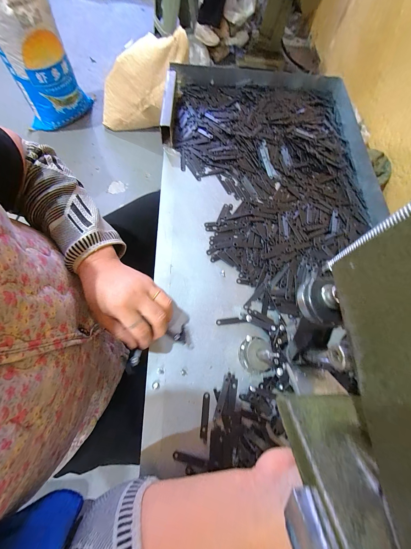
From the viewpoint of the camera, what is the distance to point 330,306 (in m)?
0.117

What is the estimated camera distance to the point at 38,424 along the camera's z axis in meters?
0.196

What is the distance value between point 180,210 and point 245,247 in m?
0.130

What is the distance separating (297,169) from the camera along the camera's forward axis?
16.98 inches

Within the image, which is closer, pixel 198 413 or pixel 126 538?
pixel 126 538

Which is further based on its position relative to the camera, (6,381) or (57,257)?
(57,257)

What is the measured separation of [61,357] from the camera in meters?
0.235

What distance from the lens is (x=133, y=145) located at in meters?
1.474

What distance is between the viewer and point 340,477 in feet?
0.321

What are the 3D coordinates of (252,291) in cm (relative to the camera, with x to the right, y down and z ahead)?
(7.4, 2.6, 33.6)

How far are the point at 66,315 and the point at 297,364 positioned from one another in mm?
247

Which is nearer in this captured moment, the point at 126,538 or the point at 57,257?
the point at 126,538

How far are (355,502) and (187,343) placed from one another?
23.1 cm

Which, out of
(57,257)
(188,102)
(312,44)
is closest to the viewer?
(57,257)

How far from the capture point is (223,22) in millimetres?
1720

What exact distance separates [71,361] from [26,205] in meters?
0.214

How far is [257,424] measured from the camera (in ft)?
0.896

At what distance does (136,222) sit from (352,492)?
0.495 meters

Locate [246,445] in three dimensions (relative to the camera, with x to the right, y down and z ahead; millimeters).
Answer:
(50, 209, 263)

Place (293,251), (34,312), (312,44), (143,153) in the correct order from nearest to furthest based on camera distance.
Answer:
(34,312), (293,251), (143,153), (312,44)

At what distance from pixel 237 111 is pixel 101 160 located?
4.127 ft

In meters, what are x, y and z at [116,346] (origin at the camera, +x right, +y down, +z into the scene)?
(-0.164, 0.133, 0.394)

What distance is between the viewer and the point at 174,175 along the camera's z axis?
40.5 centimetres
